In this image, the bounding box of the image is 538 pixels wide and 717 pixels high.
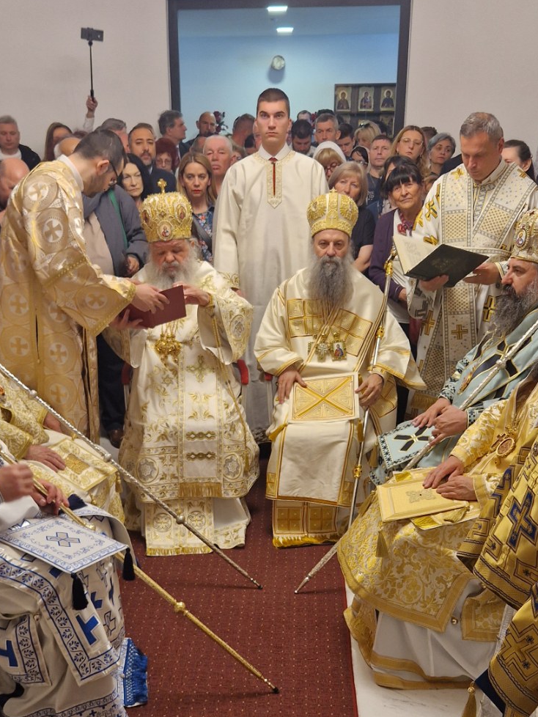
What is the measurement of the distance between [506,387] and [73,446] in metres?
1.97

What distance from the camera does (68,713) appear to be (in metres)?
2.72

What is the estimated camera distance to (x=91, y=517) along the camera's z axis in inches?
128

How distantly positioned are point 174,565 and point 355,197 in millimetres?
2854

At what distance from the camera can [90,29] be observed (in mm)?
8989

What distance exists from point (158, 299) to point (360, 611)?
6.37 feet

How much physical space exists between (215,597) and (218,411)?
3.83 ft

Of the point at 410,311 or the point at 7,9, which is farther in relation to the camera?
the point at 7,9

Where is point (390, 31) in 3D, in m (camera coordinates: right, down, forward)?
(1.34, -3.60, 10.04)

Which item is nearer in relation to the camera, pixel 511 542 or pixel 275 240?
pixel 511 542

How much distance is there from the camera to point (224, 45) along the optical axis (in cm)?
1043

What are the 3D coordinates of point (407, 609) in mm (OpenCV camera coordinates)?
(525, 953, 3137)

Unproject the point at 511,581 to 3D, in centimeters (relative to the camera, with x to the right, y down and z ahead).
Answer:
(55, 51, 190)

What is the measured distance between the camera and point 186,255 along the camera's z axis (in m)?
4.94

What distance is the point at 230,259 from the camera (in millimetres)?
5775

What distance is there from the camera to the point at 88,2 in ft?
31.3

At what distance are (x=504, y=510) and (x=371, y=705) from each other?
1.44m

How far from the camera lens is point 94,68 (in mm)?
9651

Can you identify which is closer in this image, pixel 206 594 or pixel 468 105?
pixel 206 594

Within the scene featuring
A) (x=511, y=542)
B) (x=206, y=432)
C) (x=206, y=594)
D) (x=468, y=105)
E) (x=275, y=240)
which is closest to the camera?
(x=511, y=542)

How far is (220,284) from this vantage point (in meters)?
4.98

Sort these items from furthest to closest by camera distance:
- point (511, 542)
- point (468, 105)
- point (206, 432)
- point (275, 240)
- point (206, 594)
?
1. point (468, 105)
2. point (275, 240)
3. point (206, 432)
4. point (206, 594)
5. point (511, 542)

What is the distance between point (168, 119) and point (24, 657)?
7202mm
